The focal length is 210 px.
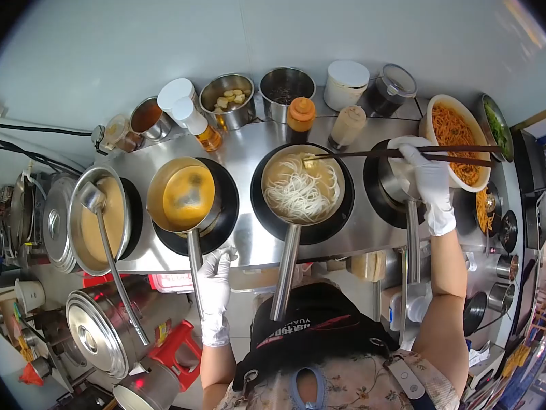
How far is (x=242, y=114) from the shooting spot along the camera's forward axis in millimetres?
577

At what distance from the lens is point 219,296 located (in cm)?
33.1

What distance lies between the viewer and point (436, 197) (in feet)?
0.770

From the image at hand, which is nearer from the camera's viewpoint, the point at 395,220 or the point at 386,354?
the point at 386,354

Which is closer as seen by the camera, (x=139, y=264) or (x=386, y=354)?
(x=386, y=354)

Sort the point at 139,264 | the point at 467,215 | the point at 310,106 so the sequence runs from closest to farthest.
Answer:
1. the point at 310,106
2. the point at 467,215
3. the point at 139,264

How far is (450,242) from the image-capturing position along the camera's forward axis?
0.255 meters

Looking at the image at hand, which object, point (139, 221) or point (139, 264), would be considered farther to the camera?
point (139, 264)

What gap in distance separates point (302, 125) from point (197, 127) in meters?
0.254

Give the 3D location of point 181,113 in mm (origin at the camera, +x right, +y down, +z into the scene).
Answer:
(-197, -198, 389)

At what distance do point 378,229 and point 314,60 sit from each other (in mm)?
1027

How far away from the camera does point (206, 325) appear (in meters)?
0.325

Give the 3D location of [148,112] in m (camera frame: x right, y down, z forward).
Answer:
(-0.420, -0.317, 0.570)

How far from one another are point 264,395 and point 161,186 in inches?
22.71

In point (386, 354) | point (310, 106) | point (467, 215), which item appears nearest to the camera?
point (386, 354)

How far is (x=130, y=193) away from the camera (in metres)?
0.577

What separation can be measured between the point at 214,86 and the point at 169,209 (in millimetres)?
394

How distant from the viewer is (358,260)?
109.2cm

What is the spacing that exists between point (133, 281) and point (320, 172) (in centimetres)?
118.6

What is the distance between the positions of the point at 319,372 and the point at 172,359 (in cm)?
120.7

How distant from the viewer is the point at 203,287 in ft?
1.086

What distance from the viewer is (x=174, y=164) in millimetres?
532

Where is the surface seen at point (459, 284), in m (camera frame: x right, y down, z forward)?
(0.347, 0.142, 0.252)
